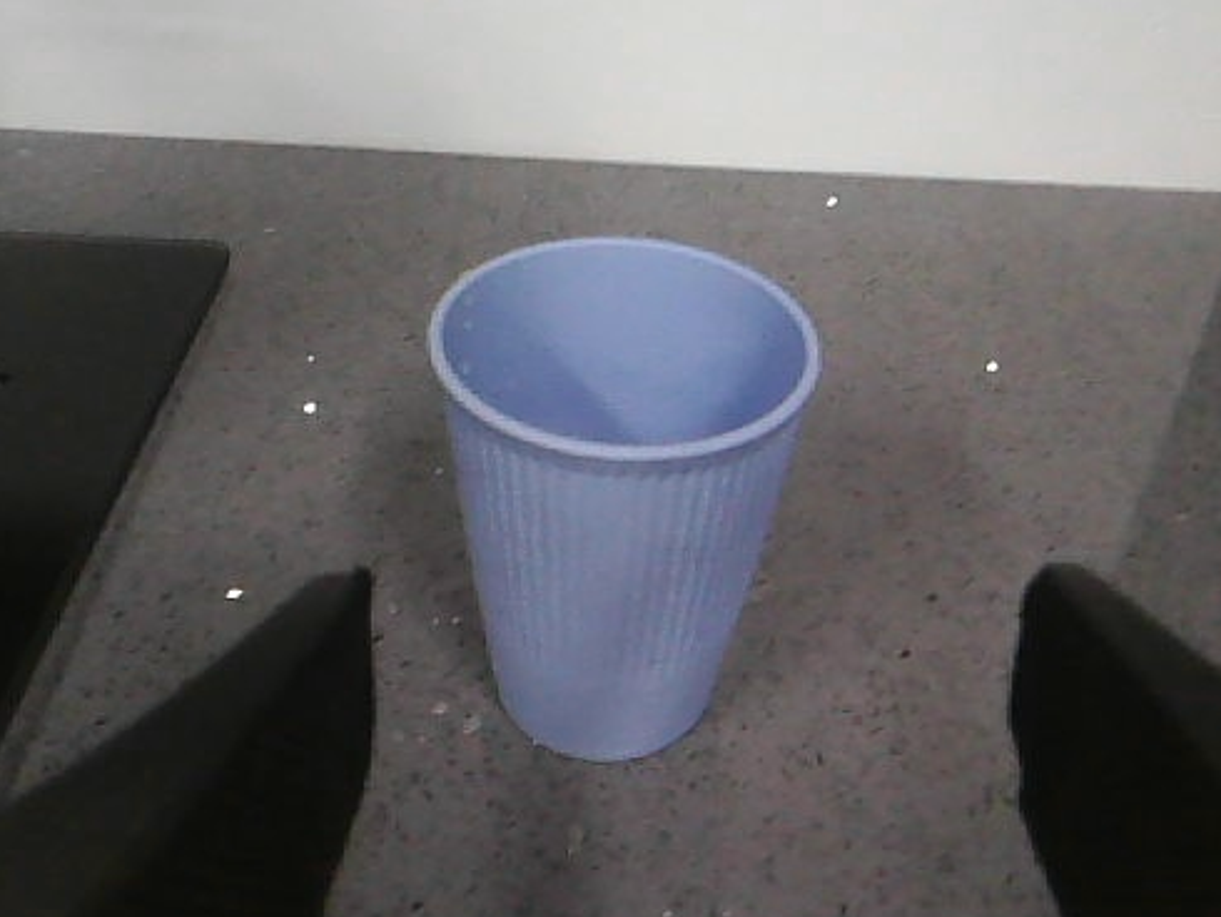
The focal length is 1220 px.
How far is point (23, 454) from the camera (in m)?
0.355
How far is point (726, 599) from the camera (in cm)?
26.6
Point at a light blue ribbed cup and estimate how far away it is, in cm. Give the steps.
Pixel: (629, 377)
Endpoints: (602, 237), (697, 721)
Size in the image = sqrt((697 - 602)^2 + (721 - 237)^2) = 493 px
True size: about 11.9 cm
Depth = focal length * true size / size in the image = 1220 * 11.9 / 493 = 29.4 cm
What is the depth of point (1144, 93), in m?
0.583
